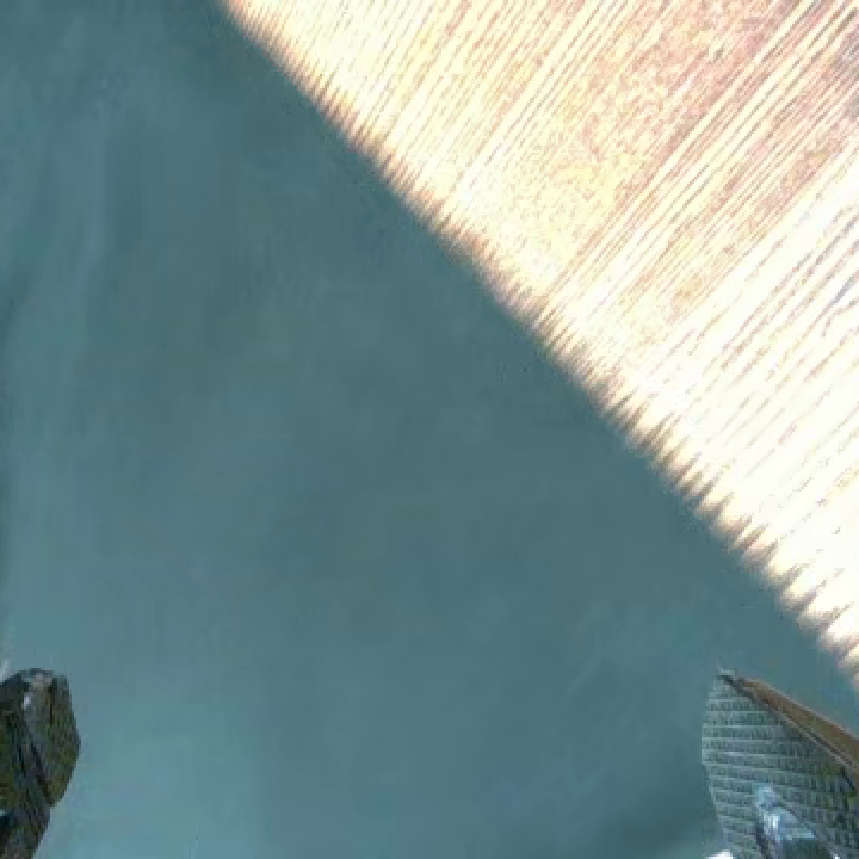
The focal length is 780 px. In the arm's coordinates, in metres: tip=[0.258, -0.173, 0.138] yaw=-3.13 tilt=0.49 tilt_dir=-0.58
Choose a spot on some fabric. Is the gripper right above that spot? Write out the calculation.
Fabric: pixel (175, 454)
Where the gripper would land: (594, 472)
Error right in the image ≈ -0.156 m
Error up in the image ≈ -0.009 m, after correcting for the viewing angle (in raw pixels, the point is above the landing spot)
Image right, in the arm's axes = (cos(yaw), sin(yaw)) = (cos(-3.13), sin(-3.13)) = (-1.000, -0.012)
Image up, in the arm's axes = (-sin(yaw), cos(yaw)) = (0.012, -1.000)
Move = error right · image right + error up · image up = -0.156 · (-1.000, -0.012) + (-0.009) · (0.012, -1.000) = (0.156, 0.011) m
Target = tip + move = (0.258, -0.173) + (0.156, 0.011) = (0.414, -0.162) m
Distance to move = √(0.156² + 0.011²) = 0.156 m
Lined up (within 0.02 m)? 0.156 ≥ 0.02, so no
